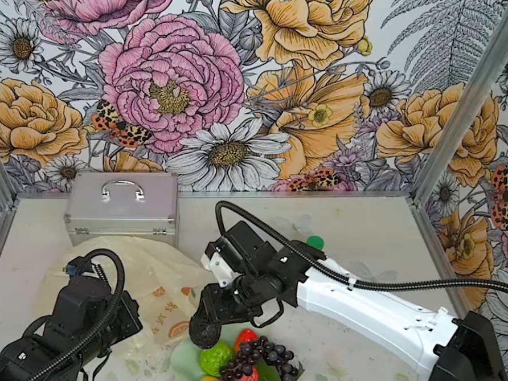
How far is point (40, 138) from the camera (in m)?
1.14
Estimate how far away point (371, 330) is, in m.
0.52
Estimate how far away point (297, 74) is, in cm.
101.8
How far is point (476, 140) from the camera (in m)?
1.05
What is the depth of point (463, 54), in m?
0.98
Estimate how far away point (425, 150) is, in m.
1.18
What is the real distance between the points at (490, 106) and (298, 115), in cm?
42.9
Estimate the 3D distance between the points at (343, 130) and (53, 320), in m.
0.89
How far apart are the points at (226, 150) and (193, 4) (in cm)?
38.3
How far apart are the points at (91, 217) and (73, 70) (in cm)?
34.3
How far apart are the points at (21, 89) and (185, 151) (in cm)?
43.0
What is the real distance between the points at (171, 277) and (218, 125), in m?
0.44
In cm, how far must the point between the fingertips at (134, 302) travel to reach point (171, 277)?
14.5
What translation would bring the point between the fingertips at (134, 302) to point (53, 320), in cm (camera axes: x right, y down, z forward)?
-7.2, -1.0, -21.4
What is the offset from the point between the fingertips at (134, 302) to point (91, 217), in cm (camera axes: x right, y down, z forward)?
-13.2, -16.0, 22.8
